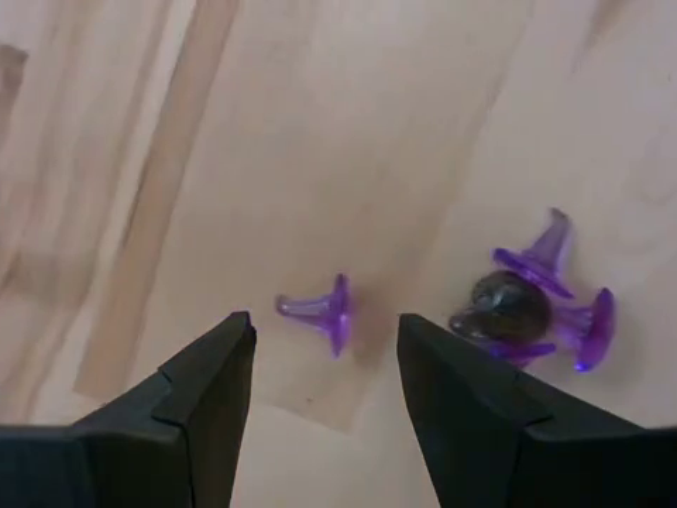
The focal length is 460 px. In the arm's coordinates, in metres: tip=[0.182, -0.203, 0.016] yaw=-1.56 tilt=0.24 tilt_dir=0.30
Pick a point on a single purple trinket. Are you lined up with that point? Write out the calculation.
Single purple trinket: pixel (315, 305)
Going straight down, the gripper lands at: (330, 312)
Offset right in the image ≈ -0.004 m
Offset up in the image ≈ 0.001 m
Image right, in the arm's axes = (cos(yaw), sin(yaw)) = (cos(-1.56), sin(-1.56)) = (0.011, -1.000)
Image up, in the arm's axes = (-sin(yaw), cos(yaw)) = (1.000, 0.011)
Move = offset right × image right + offset up × image up = -0.004 × (0.011, -1.000) + 0.001 × (1.000, 0.011) = (0.001, 0.004) m
New position = tip + move = (0.182, -0.203) + (0.001, 0.004) = (0.183, -0.199) m
Distance to move = √(0.001² + 0.004²) = 0.004 m
Lined up (within 0.02 m)? 0.004 < 0.02, so yes
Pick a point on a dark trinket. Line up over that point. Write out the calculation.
Dark trinket: pixel (509, 299)
Going straight down, the gripper lands at: (330, 312)
Offset right in the image ≈ 0.048 m
Offset up in the image ≈ 0.005 m
Image right, in the arm's axes = (cos(yaw), sin(yaw)) = (cos(-1.56), sin(-1.56)) = (0.011, -1.000)
Image up, in the arm's axes = (-sin(yaw), cos(yaw)) = (1.000, 0.011)
Move = offset right × image right + offset up × image up = 0.048 × (0.011, -1.000) + 0.005 × (1.000, 0.011) = (0.006, -0.048) m
New position = tip + move = (0.182, -0.203) + (0.006, -0.048) = (0.188, -0.251) m
Distance to move = √(0.006² + (-0.048)²) = 0.048 m
Lined up already (within 0.02 m)? 0.048 ≥ 0.02, so no
